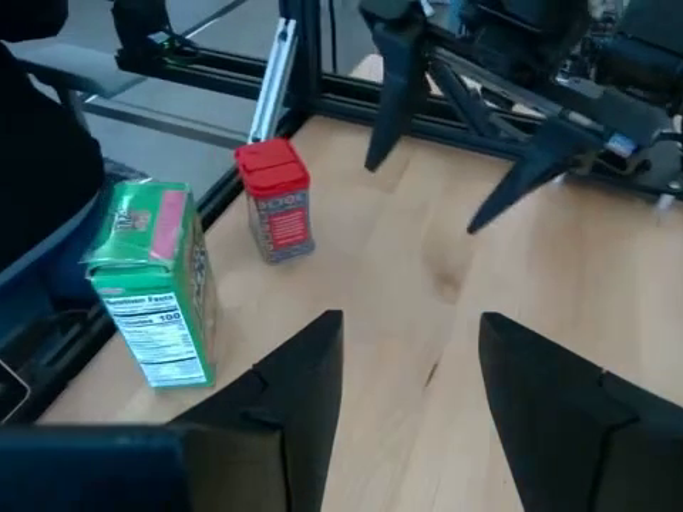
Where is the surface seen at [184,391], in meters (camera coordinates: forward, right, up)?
(0.324, -0.107, -0.093)

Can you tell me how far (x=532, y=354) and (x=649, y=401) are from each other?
0.02m

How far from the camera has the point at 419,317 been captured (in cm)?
36.1

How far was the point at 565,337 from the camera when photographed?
34.5 centimetres

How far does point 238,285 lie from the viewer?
388 mm

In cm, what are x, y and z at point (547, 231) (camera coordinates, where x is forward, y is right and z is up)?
(42.5, 19.5, 2.4)

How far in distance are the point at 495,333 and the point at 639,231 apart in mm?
420

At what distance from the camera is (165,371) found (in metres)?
0.30

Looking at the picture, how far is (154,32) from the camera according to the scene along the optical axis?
614 millimetres

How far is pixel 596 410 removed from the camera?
0.197ft

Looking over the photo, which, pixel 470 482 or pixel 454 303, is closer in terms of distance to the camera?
pixel 470 482

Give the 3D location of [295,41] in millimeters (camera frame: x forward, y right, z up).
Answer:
(504, -49, 233)

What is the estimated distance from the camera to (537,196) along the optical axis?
460 millimetres

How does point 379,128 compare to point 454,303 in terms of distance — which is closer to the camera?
point 379,128

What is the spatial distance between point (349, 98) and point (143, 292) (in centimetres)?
39.7

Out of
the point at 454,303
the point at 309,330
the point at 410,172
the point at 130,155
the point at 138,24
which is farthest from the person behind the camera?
the point at 130,155

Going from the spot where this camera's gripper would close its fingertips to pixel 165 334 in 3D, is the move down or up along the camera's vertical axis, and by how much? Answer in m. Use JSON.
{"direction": "down", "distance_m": 0.027}

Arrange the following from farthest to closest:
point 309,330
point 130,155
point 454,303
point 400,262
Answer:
point 130,155
point 400,262
point 454,303
point 309,330

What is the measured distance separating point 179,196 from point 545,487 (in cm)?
24.9

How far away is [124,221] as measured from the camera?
25.6cm

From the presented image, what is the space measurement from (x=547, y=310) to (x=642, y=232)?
151 millimetres

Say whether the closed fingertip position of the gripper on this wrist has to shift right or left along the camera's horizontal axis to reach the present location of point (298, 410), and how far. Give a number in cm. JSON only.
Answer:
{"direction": "left", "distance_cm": 2.4}

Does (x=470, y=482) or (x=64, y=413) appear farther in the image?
(x=64, y=413)

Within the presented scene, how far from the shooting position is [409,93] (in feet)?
0.90

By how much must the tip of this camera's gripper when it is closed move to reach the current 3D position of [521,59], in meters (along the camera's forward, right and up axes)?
(0.132, 0.079, 0.124)

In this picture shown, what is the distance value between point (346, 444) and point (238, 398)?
251 millimetres

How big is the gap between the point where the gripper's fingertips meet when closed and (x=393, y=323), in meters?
0.25
